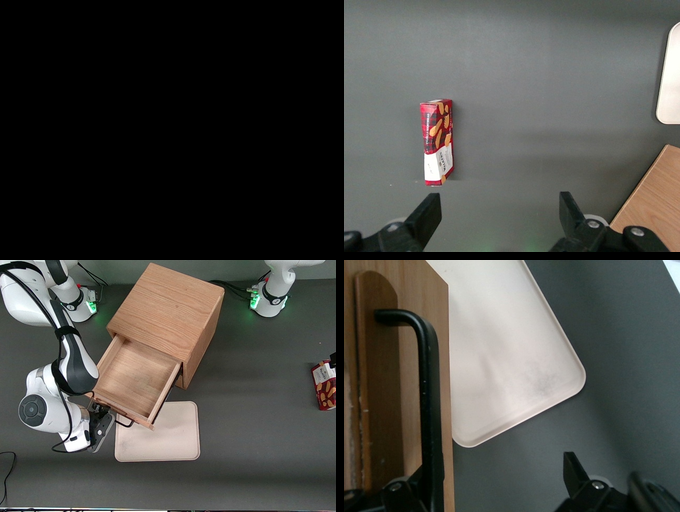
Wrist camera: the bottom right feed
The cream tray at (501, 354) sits 23.8 cm from the gripper's fingertips.
